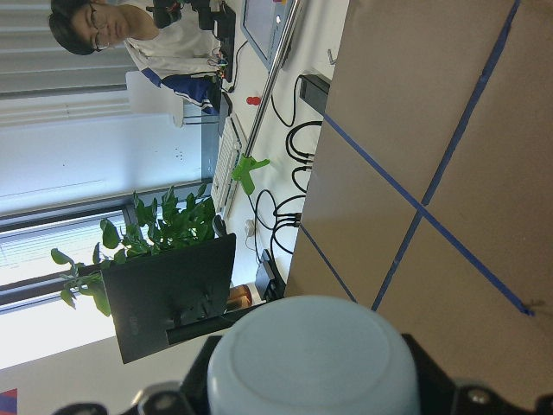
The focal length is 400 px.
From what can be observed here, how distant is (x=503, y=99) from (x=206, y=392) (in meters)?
0.376

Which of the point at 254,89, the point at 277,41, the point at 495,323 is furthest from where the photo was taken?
the point at 254,89

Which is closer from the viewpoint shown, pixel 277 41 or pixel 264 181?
pixel 277 41

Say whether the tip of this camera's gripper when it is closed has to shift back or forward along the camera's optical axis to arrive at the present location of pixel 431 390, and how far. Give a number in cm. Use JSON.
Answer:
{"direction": "back", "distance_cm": 4.4}

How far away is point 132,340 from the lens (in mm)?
1104

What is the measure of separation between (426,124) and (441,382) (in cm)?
39.4

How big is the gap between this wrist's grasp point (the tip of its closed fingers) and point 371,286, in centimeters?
48.7

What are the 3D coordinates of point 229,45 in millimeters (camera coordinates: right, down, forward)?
(-137, -454, 1126)

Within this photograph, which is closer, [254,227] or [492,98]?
[492,98]

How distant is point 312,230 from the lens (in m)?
0.759

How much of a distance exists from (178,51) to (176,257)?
2.927ft

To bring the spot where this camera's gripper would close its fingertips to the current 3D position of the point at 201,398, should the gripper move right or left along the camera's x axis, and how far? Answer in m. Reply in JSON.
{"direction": "left", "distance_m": 0.033}

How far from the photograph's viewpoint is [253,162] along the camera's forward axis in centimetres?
100.7

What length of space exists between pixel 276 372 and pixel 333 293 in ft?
2.122

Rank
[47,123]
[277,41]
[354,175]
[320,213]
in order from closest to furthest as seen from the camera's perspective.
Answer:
[354,175] < [320,213] < [277,41] < [47,123]

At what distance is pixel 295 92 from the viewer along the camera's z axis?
2.803ft

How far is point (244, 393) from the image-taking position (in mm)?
104

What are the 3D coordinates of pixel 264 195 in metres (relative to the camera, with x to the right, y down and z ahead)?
(-0.038, -0.033, 1.129)

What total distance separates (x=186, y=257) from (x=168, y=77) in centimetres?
89.8

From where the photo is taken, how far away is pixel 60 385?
2.248m

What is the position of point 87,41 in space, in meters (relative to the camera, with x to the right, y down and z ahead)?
(-0.619, -0.541, 1.301)

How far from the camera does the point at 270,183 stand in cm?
108.3

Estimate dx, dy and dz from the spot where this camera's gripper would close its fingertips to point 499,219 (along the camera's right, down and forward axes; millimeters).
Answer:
(209, -46, 239)

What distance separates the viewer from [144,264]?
0.903m

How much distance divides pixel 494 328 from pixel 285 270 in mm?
655

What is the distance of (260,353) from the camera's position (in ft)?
0.376

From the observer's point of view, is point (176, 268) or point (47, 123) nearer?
point (176, 268)
